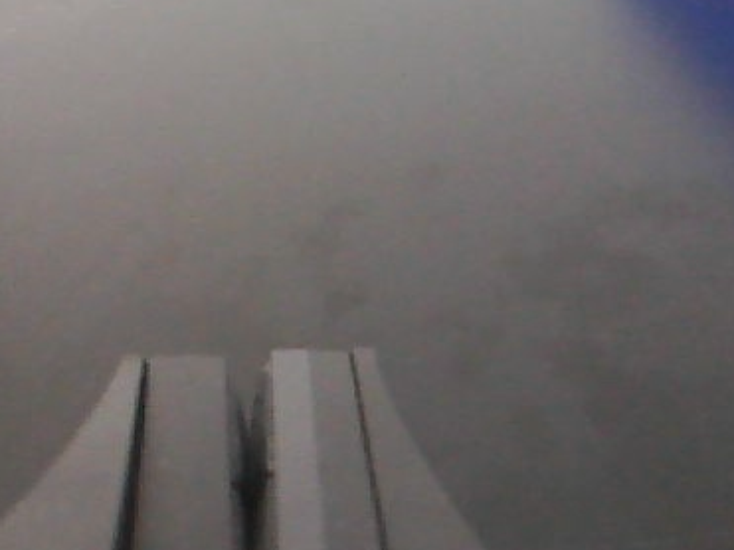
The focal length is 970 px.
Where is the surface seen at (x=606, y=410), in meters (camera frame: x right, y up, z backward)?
(0.060, -0.034, -0.264)

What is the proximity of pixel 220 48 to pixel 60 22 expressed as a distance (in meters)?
0.096

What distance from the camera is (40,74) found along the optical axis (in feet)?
1.385

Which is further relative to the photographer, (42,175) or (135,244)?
(42,175)

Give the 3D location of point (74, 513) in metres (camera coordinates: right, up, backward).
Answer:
(-0.025, -0.020, -0.083)

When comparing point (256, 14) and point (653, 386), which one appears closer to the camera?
point (653, 386)

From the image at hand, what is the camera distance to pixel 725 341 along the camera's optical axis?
0.277 m

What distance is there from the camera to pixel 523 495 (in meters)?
0.249

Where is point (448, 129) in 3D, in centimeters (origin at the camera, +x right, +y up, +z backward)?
(3.0, 5.3, -35.7)

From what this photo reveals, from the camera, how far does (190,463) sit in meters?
0.094

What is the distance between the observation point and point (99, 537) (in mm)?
80

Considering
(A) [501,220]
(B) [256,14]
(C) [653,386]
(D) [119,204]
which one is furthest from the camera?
(B) [256,14]

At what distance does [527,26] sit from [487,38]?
0.017 m

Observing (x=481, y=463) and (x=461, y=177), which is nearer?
(x=481, y=463)

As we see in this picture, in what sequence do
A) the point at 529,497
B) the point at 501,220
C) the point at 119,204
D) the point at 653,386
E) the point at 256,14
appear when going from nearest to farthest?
the point at 529,497 < the point at 653,386 < the point at 501,220 < the point at 119,204 < the point at 256,14

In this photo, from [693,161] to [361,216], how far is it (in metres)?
0.108

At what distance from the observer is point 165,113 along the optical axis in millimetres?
387

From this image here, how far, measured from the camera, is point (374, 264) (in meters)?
0.310

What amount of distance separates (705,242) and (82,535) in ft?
0.842

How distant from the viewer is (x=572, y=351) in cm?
27.9

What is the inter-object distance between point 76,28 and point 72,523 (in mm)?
410

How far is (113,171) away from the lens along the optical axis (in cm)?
36.2

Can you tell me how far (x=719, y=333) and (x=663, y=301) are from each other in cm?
1.7
